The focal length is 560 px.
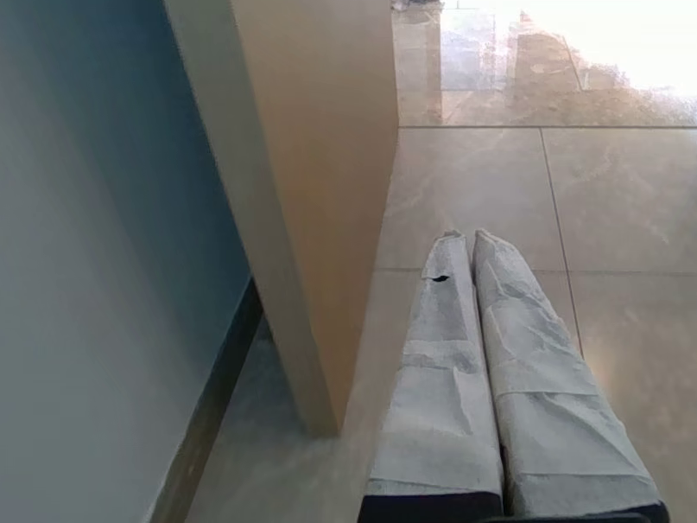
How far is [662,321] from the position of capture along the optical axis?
38.21 inches

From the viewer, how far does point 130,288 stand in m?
0.712

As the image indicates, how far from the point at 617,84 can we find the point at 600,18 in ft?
2.076

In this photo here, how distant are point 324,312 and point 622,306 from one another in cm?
60.3

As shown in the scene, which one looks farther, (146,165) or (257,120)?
(146,165)

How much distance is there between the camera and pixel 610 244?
1149 mm

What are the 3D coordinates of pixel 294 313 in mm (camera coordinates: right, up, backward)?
(-63, -64, -701)

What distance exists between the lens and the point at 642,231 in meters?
1.167

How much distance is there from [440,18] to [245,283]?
172.8 centimetres

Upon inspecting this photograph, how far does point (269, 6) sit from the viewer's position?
54.7cm

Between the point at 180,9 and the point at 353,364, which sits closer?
the point at 180,9

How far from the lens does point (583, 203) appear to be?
126.6cm

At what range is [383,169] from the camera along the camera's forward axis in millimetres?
1317

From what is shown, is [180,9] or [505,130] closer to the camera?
[180,9]

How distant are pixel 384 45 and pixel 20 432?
1102 mm

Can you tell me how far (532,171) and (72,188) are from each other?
108.8cm

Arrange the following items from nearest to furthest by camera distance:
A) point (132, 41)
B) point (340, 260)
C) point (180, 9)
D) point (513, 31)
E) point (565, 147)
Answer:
1. point (180, 9)
2. point (132, 41)
3. point (340, 260)
4. point (565, 147)
5. point (513, 31)

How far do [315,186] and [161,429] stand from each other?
0.387 metres

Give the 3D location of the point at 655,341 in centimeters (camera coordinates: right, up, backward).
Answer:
(54.7, -14.3, -93.8)

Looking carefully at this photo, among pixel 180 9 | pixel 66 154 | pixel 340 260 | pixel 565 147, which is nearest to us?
pixel 180 9

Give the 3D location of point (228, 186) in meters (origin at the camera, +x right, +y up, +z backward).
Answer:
(-0.118, 0.075, -0.586)

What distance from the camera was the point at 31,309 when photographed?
0.555 m

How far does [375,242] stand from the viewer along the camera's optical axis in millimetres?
1173
